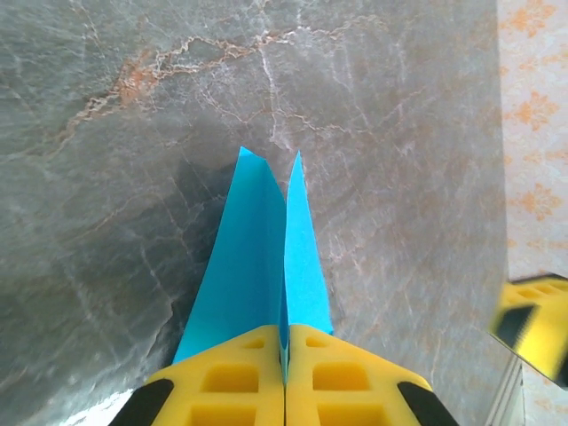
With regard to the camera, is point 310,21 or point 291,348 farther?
point 310,21

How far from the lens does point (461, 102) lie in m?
0.363

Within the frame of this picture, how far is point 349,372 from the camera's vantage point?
71mm

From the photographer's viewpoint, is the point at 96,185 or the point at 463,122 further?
the point at 463,122

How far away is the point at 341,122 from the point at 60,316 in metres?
0.159

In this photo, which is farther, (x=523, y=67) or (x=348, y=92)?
(x=523, y=67)

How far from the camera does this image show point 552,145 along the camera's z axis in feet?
1.741

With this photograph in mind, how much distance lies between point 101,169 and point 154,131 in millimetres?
22

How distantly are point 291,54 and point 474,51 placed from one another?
0.345 meters

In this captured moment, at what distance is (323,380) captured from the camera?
0.234 ft

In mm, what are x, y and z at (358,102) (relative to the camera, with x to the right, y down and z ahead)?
(48, -67, 210)

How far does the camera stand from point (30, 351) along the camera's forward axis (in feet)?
0.292

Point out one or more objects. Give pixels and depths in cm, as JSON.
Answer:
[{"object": "cyan paper plane", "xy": [258, 267], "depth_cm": 13.1}]

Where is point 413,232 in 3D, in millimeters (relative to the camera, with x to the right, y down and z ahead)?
(102, 14, 267)

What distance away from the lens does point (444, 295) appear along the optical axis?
319mm

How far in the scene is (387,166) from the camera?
0.774 ft

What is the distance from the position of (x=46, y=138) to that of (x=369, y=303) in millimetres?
188

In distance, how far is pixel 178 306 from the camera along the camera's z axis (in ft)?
0.395
